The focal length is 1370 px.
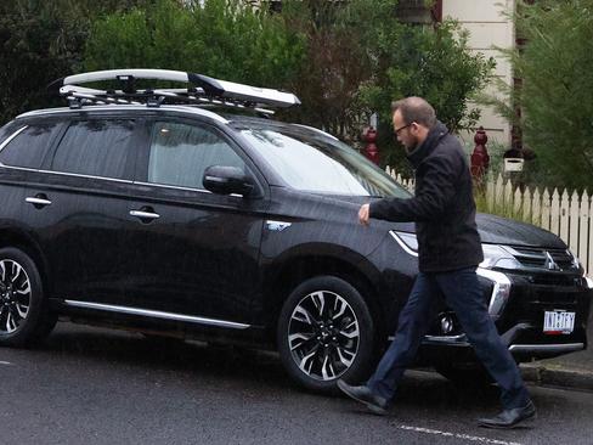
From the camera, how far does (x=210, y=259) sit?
8.98m

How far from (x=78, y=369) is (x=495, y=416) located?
2978 millimetres

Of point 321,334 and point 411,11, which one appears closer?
point 321,334

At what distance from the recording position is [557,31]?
12951 mm

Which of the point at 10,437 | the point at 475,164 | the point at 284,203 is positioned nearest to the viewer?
the point at 10,437

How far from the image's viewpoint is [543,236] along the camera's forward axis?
8.77 meters

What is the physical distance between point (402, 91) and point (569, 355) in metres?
5.37

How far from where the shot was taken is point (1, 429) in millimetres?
7379

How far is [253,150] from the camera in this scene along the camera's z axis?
9059mm

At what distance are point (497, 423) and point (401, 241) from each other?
1.27m

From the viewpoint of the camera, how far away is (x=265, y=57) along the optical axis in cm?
1447

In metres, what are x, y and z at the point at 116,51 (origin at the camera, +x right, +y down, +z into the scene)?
(-1.96, -1.85, 14.85)

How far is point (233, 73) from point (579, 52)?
3696mm

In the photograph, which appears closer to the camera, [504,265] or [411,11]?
[504,265]

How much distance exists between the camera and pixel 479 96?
15.5 metres

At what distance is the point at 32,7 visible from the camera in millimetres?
16221

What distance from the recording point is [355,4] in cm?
1656

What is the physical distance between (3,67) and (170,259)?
9.36 meters

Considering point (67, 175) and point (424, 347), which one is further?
point (67, 175)

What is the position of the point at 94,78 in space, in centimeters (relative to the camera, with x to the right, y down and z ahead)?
(-157, -111, 1060)

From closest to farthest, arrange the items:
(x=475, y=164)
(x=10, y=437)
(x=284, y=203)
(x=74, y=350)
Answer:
(x=10, y=437) → (x=284, y=203) → (x=74, y=350) → (x=475, y=164)

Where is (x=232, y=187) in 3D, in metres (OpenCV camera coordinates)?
(-0.41, -0.22, 8.82)

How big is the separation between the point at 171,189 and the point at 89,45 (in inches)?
256
